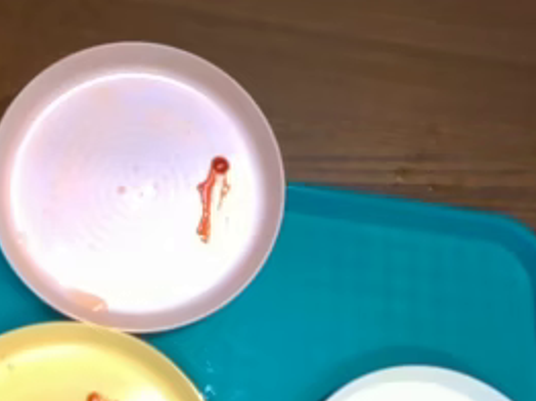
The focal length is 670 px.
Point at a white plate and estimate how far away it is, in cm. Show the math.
Pixel: (125, 117)
Opposite edges: (103, 324), (168, 48)
Size in pixels = √((168 − 103)² + (324 − 48)²) = 284 px
Real size ≈ 18.1 cm
Distance from the camera = focal length × real size ÷ size in pixels = 670 × 18.1 ÷ 284 = 42.7 cm
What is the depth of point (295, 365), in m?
0.422
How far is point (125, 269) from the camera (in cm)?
42.4
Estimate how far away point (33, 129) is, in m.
0.421
